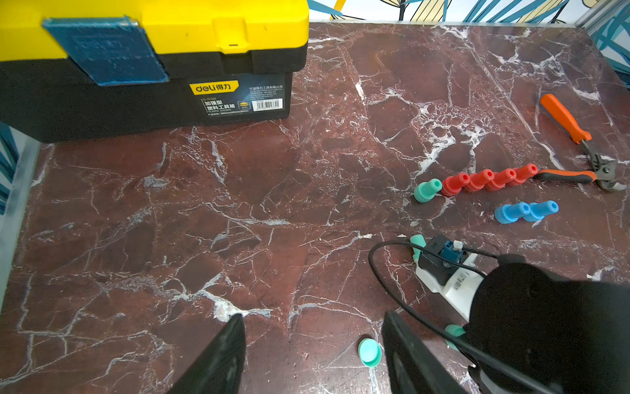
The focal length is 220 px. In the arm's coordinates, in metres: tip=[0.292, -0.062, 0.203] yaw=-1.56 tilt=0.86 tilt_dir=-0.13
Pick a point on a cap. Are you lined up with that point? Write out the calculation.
Cap: at (369, 352)
Spot straight below the gripper: (289, 301)
Error right in the image ≈ 0.097 m
Error up in the image ≈ -0.052 m
Image right, in the arm's axes = (cos(yaw), sin(yaw)) = (cos(-1.56), sin(-1.56)) = (0.011, -1.000)
Image up, in the arm's axes = (-sin(yaw), cos(yaw)) = (1.000, 0.011)
Move = error right × image right + error up × image up = 0.097 × (0.011, -1.000) + (-0.052) × (1.000, 0.011) = (-0.051, -0.098) m
New position = tip + move = (0.292, -0.062) + (-0.051, -0.098) = (0.241, -0.160) m
Length of the move = √((-0.051)² + (-0.098)²) = 0.110 m
Lined up (within 0.02 m)? 0.110 ≥ 0.02, so no
